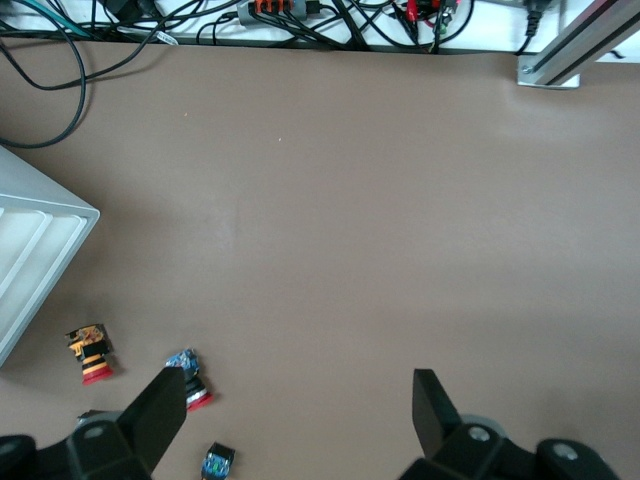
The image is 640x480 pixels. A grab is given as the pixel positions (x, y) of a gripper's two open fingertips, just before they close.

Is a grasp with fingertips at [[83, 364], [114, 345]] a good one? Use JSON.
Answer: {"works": true}

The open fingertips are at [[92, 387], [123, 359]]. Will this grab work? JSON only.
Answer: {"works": true}

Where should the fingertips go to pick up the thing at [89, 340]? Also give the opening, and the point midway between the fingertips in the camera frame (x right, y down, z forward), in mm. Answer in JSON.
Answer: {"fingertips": [[80, 364], [118, 346]], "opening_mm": 60, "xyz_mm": [-312, 155, 536]}

